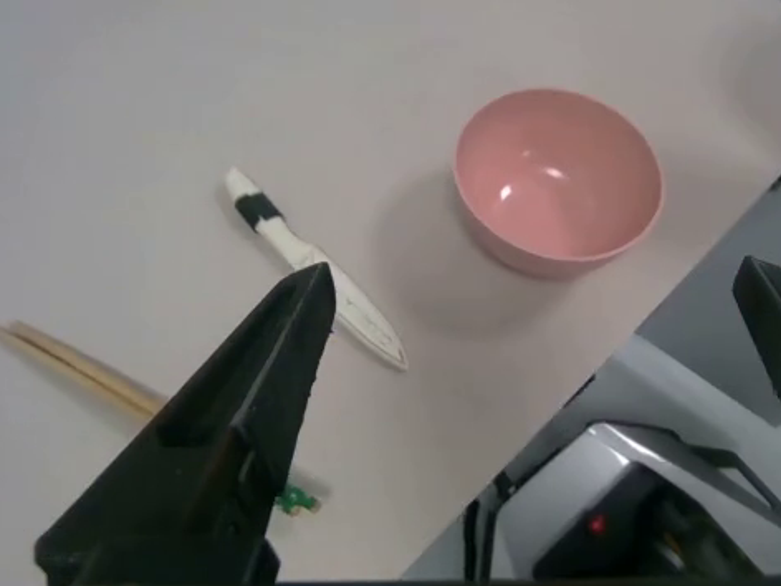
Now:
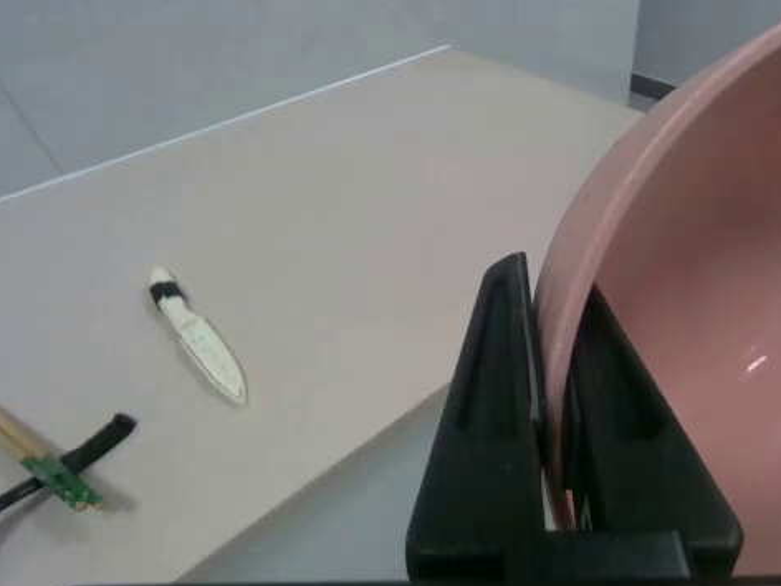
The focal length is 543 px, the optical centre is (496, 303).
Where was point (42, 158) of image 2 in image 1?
out of view
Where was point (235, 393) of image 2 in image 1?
[396, 355]
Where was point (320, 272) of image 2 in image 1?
[433, 182]
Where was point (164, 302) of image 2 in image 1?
[263, 225]
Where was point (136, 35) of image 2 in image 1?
out of view
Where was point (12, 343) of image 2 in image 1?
[80, 280]
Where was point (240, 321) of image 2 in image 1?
[363, 254]
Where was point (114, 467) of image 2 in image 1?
[293, 451]
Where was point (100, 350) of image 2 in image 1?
[202, 292]
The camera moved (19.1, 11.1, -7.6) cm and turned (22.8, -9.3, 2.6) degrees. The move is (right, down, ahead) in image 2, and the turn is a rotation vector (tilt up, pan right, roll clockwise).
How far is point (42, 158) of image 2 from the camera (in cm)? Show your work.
In image 1: out of view, so can't triangulate
Depth ≈ 66.1 cm
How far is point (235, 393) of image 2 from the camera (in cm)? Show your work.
In image 1: (396, 355)
Lens distortion: small
Corrected for the turn = (396, 355) rotated by (-22.8, 9.3, -2.6) degrees = (487, 595)
Shift in x = 487 − 235 = 252 px
Pixels from centre = 487 − 496 = -9 px
Depth = (focal length × move right − pixels from centre × move ahead) ÷ shift = (543 × 19.1 − (-9) × (-7.6)) ÷ 252 = (10371.3 − 68.4) ÷ 252 = 10302.9 ÷ 252 = 40.9 cm
